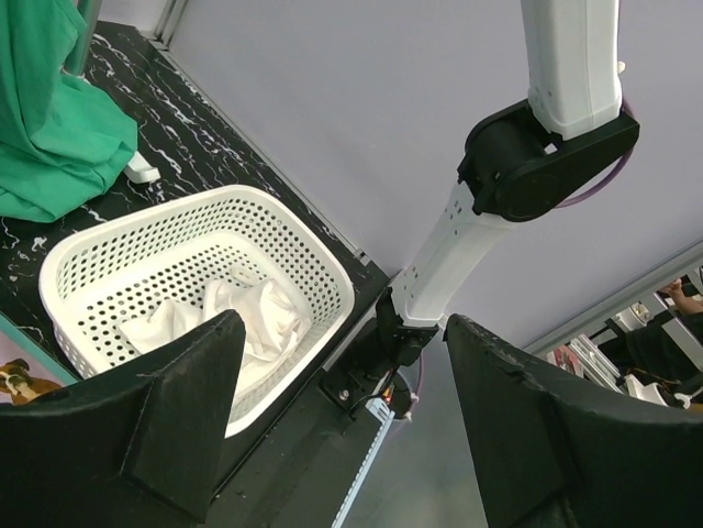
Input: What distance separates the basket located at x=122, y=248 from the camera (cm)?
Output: Approximately 46.0 cm.
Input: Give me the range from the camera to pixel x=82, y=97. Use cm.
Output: Approximately 57.1 cm.
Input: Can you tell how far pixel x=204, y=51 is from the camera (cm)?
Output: Approximately 92.0 cm.
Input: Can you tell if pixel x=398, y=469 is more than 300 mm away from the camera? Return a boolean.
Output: True
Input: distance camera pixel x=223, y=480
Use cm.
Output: Approximately 43.3 cm.
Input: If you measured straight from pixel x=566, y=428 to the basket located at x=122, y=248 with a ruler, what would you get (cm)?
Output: Approximately 48.4 cm.
